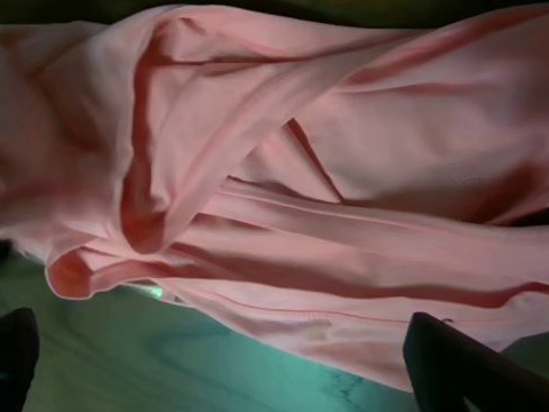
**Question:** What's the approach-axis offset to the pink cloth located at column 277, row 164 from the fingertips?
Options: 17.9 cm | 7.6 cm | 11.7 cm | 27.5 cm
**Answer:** 11.7 cm

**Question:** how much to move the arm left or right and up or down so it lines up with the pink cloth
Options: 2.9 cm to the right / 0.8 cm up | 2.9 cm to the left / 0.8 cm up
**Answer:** 2.9 cm to the right / 0.8 cm up

